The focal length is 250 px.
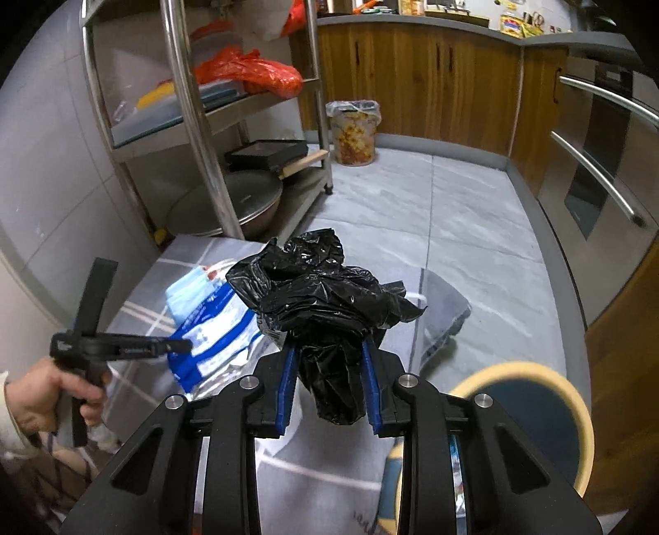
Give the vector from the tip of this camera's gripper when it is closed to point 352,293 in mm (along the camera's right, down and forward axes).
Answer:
(10, -26, -8)

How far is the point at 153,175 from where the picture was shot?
58.1cm

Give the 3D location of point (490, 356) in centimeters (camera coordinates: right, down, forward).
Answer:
(36.5, 19.3, 47.2)

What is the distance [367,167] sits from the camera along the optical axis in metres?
1.124

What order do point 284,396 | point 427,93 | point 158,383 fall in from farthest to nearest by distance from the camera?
point 427,93
point 158,383
point 284,396

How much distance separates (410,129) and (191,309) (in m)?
1.321

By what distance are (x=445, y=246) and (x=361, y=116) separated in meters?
0.671

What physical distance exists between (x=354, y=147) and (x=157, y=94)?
90.9 cm

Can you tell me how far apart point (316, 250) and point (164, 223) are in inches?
29.59

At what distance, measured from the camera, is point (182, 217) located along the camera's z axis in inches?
21.73

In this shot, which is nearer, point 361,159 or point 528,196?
point 528,196

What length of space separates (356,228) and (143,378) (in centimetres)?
71.5

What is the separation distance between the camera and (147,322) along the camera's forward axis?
0.335 meters

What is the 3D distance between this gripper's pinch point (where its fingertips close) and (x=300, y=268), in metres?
0.043

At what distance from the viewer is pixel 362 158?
3.660 feet

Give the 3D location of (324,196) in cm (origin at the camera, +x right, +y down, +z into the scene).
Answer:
(-2.4, -29.9, 96.8)

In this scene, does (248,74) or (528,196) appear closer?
(248,74)

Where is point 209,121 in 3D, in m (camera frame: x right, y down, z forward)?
(-0.193, -0.240, 0.318)

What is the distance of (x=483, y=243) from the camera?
28.37 inches

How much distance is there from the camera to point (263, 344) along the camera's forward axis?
10.35 inches

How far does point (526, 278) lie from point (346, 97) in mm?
1206

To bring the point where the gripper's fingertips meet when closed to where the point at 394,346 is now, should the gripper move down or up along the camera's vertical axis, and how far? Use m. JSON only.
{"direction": "down", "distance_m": 0.051}

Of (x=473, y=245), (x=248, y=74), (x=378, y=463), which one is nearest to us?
(x=378, y=463)

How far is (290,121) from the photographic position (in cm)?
121.7

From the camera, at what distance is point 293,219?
0.697m

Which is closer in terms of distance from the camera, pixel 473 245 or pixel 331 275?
pixel 331 275

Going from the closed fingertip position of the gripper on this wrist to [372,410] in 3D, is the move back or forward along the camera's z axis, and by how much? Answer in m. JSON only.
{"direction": "back", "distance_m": 0.060}
